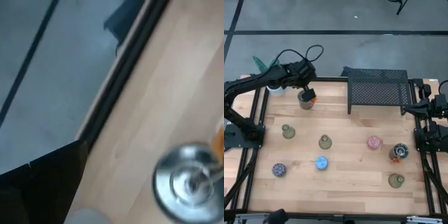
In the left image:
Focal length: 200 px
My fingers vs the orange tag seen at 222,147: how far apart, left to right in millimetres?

62 millimetres right

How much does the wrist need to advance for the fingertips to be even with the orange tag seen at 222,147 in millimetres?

about 60 millimetres

